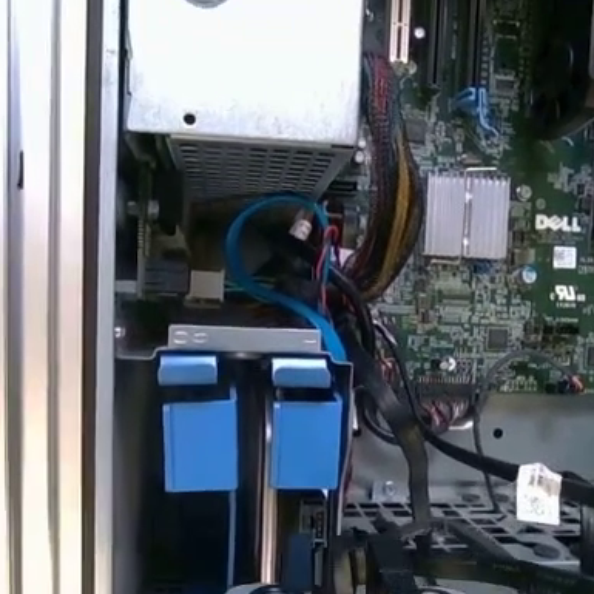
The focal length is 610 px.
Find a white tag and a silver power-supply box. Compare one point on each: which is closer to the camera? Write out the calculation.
White tag: pixel (539, 492), depth ~ 19.1 cm
Silver power-supply box: pixel (244, 70), depth ~ 16.1 cm
Compare the depths: 16.1 < 19.1
Answer: silver power-supply box
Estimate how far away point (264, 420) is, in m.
0.186
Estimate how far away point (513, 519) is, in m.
0.306
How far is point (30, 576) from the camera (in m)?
0.334
